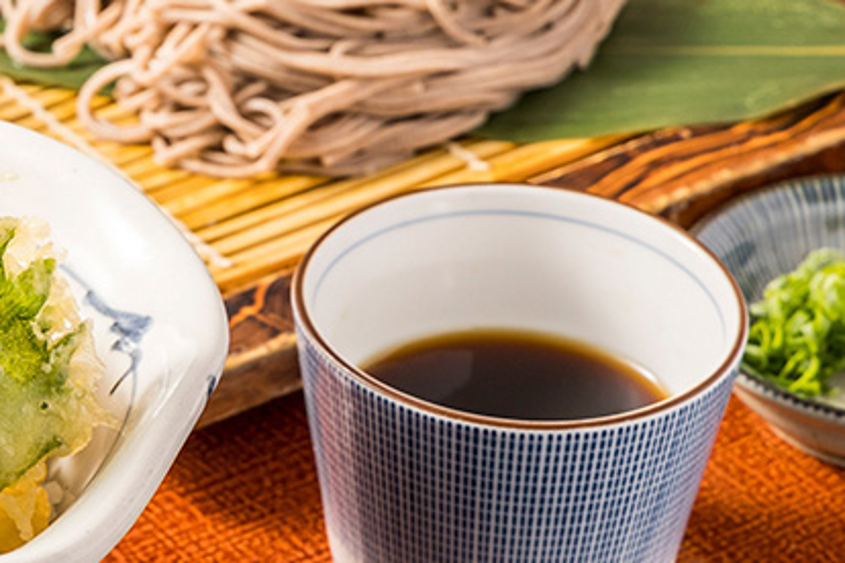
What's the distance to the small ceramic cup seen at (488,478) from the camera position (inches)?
24.1 inches.

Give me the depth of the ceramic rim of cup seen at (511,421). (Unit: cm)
61.0 centimeters.

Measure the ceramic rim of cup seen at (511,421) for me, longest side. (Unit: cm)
8.2 centimeters.

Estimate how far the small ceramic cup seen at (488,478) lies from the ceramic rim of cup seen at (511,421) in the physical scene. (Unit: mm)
12 millimeters.

